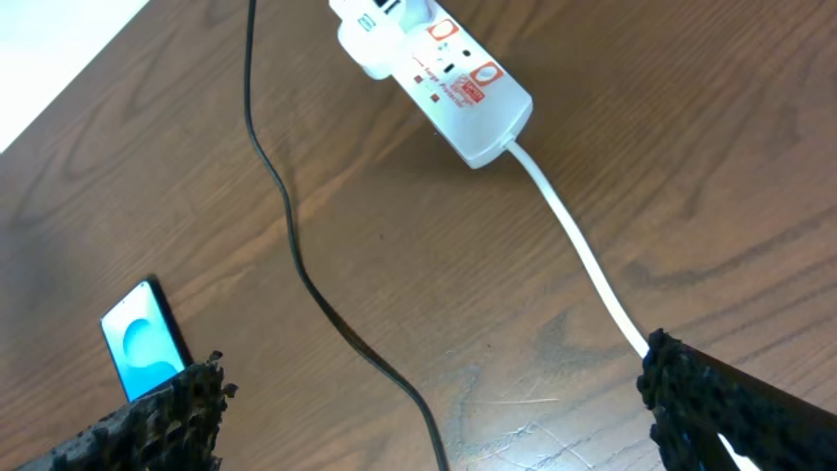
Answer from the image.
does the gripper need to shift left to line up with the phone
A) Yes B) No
A)
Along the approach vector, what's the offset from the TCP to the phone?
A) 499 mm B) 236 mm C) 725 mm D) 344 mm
B)
